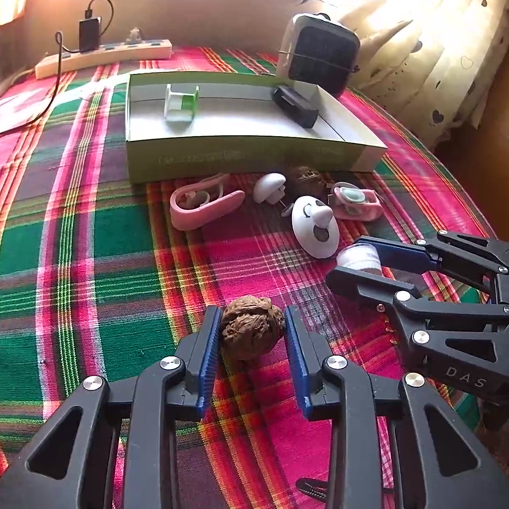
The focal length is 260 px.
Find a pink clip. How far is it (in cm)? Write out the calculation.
Position in the image: (193, 206)
Opposite edges: (199, 181), (212, 220)
Apparent span = √((212 - 199)² + (220 - 181)²) = 41 px
Real span ≈ 2.5 cm
Depth = focal length · real span / apparent span = 260 · 2.5 / 41 = 15.9 cm
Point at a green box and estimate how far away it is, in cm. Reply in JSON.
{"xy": [238, 138], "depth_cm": 16.3}
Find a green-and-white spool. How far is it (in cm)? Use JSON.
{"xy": [179, 105], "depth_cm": 20.9}
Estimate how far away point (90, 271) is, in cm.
12.4
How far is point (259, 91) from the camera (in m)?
0.278
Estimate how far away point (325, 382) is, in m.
0.072
